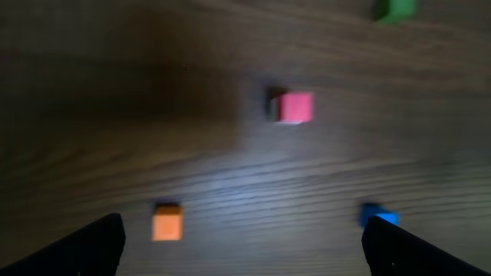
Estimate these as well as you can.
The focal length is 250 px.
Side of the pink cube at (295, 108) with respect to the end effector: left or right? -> The pink cube at (295, 108) is positioned to the gripper's right.
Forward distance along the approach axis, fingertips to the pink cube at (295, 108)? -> In the pointing direction, the distance still to close between the jaws and the pink cube at (295, 108) is 16.0 centimetres.
